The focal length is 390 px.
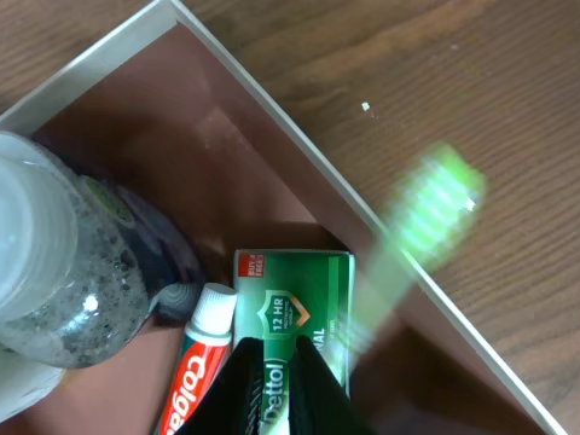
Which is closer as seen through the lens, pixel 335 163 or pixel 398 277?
pixel 398 277

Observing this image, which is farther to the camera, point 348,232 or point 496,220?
point 496,220

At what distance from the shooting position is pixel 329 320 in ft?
0.563

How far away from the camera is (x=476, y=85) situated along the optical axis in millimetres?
223

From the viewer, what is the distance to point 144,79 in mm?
155

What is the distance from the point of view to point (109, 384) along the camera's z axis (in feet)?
0.645

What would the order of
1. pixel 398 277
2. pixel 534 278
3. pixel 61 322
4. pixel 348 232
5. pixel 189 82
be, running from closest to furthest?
pixel 61 322 → pixel 398 277 → pixel 348 232 → pixel 189 82 → pixel 534 278

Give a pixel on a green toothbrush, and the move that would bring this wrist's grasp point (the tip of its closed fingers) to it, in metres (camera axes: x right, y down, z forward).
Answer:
[422, 218], offset (0.076, -0.034, 0.117)

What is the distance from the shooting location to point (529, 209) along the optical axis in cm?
21.2

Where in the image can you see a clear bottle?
[10,253]

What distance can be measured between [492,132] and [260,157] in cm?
12.6

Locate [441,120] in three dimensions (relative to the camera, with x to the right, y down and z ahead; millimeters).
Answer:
(83, -53, 220)

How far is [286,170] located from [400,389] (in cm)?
12.1

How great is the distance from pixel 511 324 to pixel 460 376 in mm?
49

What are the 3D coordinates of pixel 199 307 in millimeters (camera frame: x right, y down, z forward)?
(-40, 40, 172)

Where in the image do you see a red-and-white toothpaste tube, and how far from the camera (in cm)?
[198, 361], 16.9 cm

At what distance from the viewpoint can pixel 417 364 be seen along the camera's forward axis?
19.8 centimetres

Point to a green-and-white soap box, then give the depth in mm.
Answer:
[293,296], 174 mm

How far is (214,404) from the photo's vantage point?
2.43 inches

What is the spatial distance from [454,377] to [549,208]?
101mm

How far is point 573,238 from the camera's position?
0.209 metres
